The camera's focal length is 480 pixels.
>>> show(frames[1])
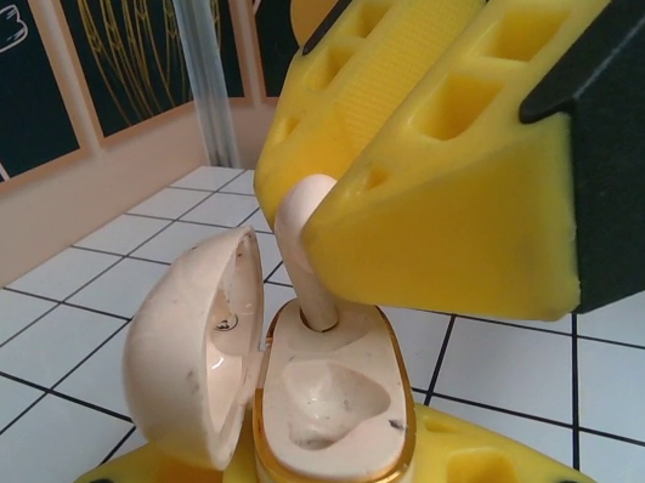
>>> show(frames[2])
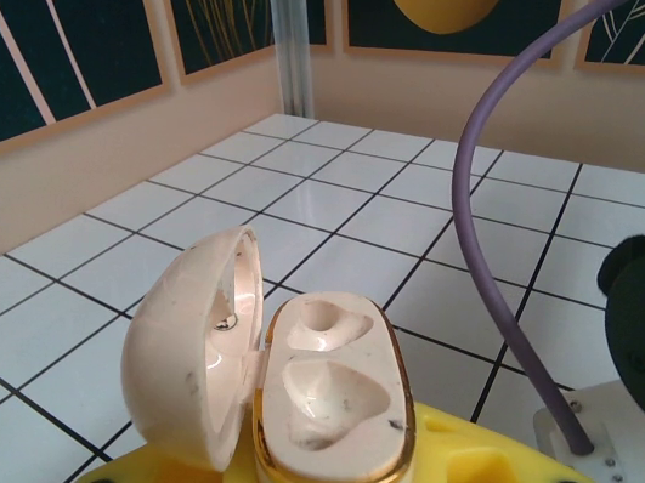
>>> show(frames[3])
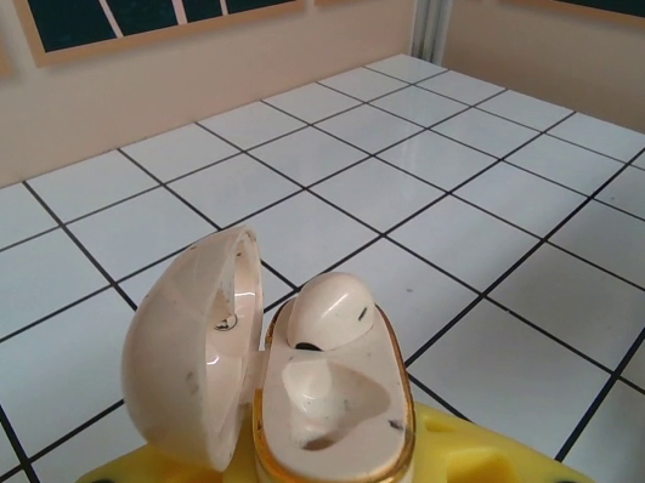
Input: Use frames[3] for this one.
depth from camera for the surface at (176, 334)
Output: Around 6.6 centimeters.
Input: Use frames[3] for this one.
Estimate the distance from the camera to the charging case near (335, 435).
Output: Looks like 6.8 centimeters.
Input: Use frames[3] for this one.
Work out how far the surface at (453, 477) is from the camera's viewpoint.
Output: I'd say 7.0 centimeters.
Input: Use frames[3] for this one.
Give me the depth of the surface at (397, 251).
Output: Around 40.4 centimeters.
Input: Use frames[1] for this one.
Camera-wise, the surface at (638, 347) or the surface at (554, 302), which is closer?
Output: The surface at (554, 302) is the nearer one.
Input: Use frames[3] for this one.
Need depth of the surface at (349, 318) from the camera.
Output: 8.3 centimeters, roughly.
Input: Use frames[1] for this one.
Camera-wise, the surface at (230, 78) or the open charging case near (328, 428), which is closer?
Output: The open charging case near (328, 428) is the nearer one.
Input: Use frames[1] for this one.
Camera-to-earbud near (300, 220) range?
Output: Somewhere near 7.9 centimeters.
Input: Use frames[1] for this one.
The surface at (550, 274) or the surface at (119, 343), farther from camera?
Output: The surface at (119, 343) is the more distant one.
